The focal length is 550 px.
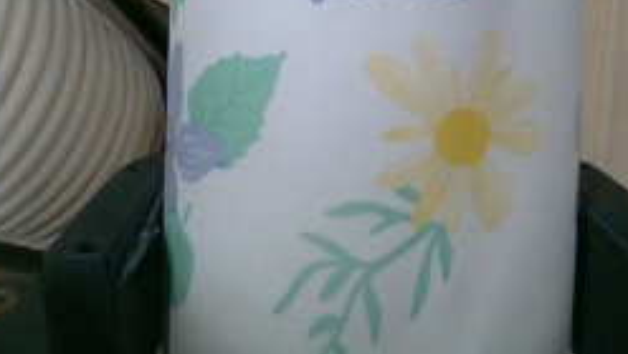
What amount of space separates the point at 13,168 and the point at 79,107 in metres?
0.02

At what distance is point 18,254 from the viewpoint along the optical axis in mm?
117

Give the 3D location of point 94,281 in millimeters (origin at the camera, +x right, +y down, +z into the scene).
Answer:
(-24, 12, 60)

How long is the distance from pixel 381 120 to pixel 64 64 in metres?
0.09

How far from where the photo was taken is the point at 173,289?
0.06 meters

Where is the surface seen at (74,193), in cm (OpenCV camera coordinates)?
(-5.7, 0.4, 12.9)

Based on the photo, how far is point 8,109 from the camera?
0.10 meters

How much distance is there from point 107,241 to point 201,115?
0.063 ft

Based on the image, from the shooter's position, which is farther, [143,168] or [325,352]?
[143,168]

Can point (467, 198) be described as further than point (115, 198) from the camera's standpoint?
No

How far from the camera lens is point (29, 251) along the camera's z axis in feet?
0.40

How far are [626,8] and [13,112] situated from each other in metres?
0.15

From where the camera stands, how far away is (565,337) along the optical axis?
65 mm

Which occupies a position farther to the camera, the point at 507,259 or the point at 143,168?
the point at 143,168

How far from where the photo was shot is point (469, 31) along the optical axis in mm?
49

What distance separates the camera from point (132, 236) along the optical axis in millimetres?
66

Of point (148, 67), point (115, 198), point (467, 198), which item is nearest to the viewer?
point (467, 198)

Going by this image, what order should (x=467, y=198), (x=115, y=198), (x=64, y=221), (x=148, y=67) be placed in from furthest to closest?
(x=148, y=67) > (x=64, y=221) > (x=115, y=198) > (x=467, y=198)

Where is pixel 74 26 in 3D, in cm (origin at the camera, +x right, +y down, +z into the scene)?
(-5.3, -3.3, 11.8)

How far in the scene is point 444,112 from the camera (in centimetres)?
5.0

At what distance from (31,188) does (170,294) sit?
71 mm

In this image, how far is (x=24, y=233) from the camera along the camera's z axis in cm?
12.7

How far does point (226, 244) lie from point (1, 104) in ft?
0.24
